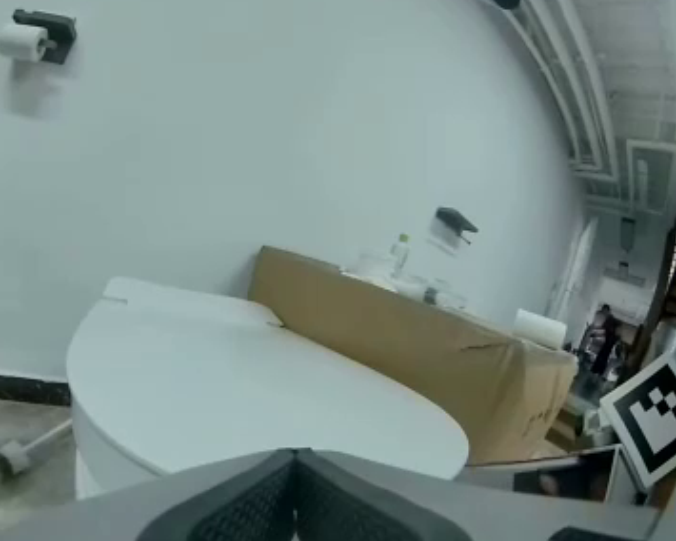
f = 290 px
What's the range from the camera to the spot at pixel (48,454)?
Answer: 0.418 metres
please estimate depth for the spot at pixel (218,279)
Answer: 0.864 metres
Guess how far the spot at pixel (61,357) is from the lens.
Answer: 0.594 metres
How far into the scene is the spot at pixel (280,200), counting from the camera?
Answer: 0.942 metres
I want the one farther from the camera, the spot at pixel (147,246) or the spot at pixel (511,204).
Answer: The spot at pixel (511,204)
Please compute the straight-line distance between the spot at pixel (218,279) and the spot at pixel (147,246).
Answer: 0.240 metres
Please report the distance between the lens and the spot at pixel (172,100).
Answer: 0.677 metres
